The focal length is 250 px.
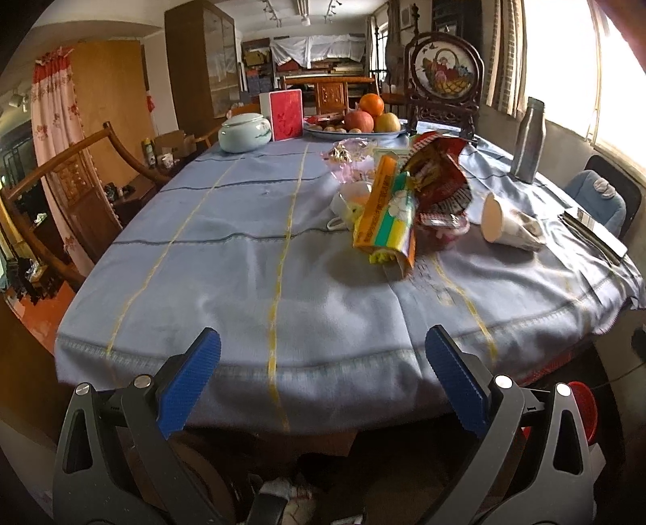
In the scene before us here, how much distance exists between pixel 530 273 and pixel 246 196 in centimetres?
39.2

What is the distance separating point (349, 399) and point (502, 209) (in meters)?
0.252

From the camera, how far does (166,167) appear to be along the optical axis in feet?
5.742

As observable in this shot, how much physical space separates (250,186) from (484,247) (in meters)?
0.356

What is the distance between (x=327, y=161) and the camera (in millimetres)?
317

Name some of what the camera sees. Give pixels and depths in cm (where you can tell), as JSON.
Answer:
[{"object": "clear wrapper", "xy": [349, 156]}, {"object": "red box", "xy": [287, 114], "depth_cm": 59.1}, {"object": "pale lidded jar", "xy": [245, 132], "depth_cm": 52.2}, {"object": "crushed paper cup", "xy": [511, 224], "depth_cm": 22.1}, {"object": "orange-yellow-green carton", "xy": [386, 218], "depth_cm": 21.4}, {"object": "crumpled red snack bag", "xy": [438, 170], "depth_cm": 21.2}]

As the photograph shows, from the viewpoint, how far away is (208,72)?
167.1 centimetres

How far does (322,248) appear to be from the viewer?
254mm

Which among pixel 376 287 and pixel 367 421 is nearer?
pixel 367 421

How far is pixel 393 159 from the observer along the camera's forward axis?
0.760ft

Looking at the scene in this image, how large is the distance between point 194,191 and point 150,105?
2442mm

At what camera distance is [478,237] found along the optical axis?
0.263 m

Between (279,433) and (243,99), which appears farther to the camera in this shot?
(243,99)

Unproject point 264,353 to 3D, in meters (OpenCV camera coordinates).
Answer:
(-0.040, 0.064, 0.156)

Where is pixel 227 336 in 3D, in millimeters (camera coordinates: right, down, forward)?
(-71, 57, 167)

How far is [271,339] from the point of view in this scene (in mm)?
166

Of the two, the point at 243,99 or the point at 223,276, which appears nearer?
the point at 223,276

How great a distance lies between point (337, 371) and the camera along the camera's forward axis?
147 mm
